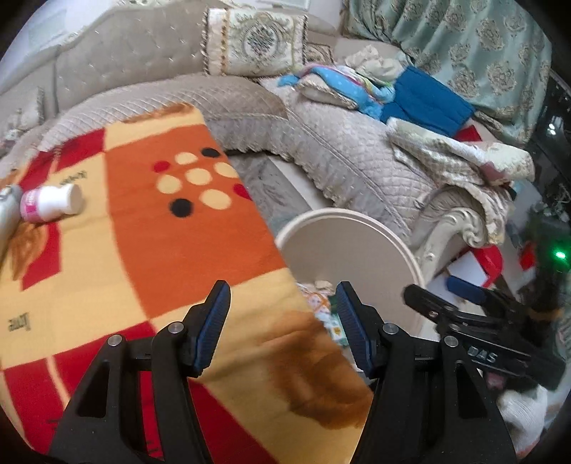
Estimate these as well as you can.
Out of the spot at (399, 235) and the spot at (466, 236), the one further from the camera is the spot at (399, 235).
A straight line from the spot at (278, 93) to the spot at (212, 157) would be 1.061 m long.
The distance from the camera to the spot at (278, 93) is 1.091 m.
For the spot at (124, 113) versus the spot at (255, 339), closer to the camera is the spot at (255, 339).
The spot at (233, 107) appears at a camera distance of 0.897 m.
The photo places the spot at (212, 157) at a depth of 0.298 m.
